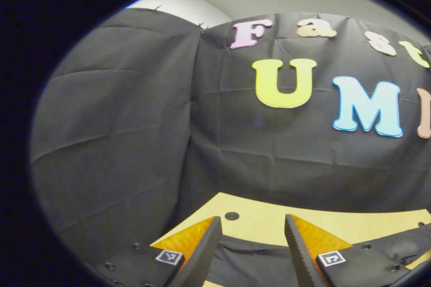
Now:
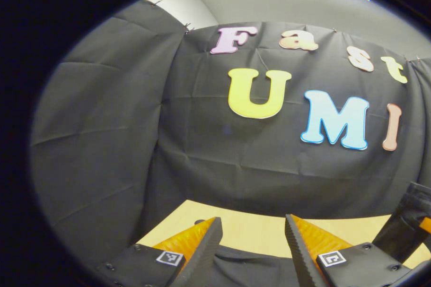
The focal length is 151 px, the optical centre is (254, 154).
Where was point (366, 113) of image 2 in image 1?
[398, 98]
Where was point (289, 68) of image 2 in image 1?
[313, 56]
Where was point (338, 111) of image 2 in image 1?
[370, 97]
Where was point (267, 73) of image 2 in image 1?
[291, 62]
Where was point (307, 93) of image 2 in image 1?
[335, 80]
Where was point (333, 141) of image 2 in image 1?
[367, 128]
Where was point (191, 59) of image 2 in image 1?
[213, 55]
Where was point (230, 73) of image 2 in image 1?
[253, 65]
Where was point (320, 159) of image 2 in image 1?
[354, 148]
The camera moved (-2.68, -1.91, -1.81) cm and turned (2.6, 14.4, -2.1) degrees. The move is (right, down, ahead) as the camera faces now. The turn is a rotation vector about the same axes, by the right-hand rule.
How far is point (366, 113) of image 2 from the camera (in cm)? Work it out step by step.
Match in image 1: (398, 98)
Lens distortion: too large to triangulate
Estimated depth ≈ 67.5 cm
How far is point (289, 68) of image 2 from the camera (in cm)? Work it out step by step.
Match in image 1: (313, 56)
Lens distortion: too large to triangulate
Estimated depth ≈ 74.5 cm
